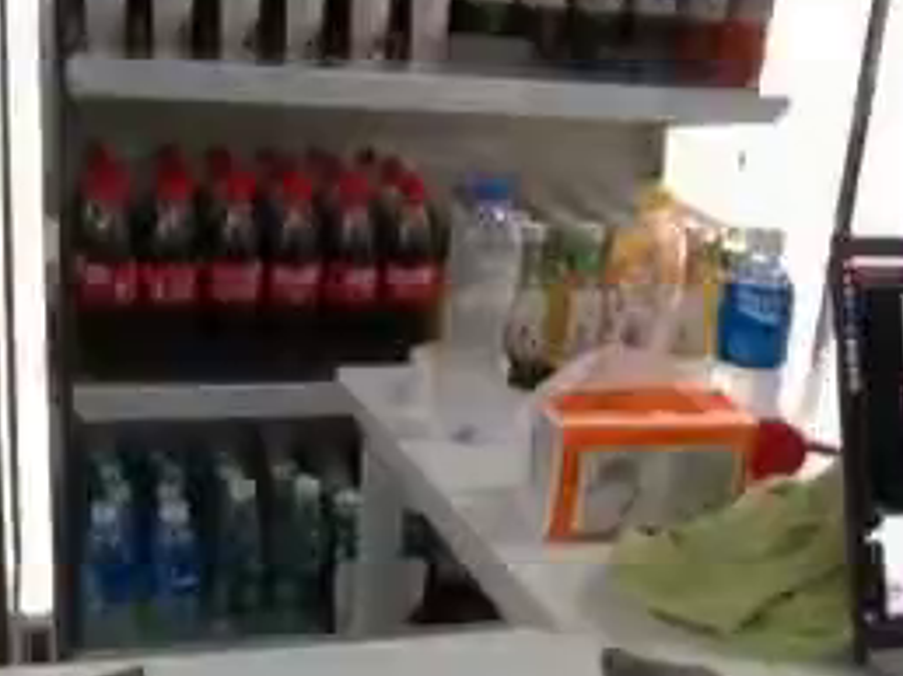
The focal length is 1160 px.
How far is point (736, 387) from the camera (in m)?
0.931
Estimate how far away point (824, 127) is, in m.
1.927
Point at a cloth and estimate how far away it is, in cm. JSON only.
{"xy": [740, 572], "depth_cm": 69.2}
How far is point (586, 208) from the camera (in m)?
1.487
